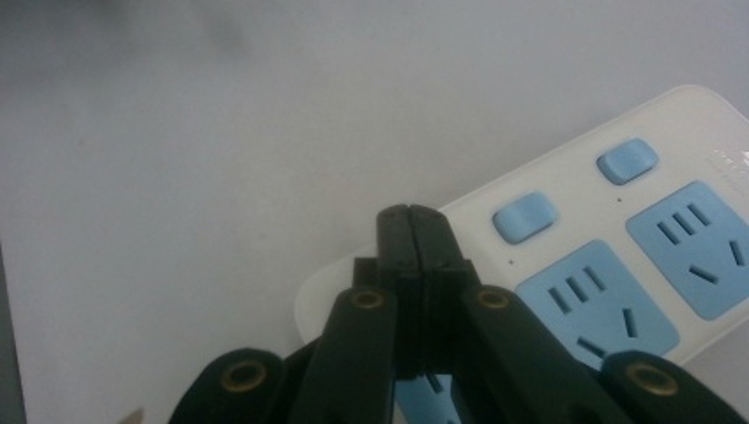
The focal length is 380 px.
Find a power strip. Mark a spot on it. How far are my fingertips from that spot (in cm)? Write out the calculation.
Where the fingertips would meet: at (403, 241), depth ≈ 11.2 cm
Power strip: at (606, 230), depth ≈ 11.4 cm
Ahead = object depth − fingertip depth = 11.4 − 11.2 = 0.2 cm
Right of the fingertips ≈ 6.1 cm
Down from the fingertips ≈ -0.3 cm
Distance = √(ahead² + right² + down²) = √(0.2² + 6.1² + (-0.3)²) = 6.1 cm
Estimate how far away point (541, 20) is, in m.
0.18
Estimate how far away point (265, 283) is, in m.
0.14
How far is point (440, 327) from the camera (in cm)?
8.0
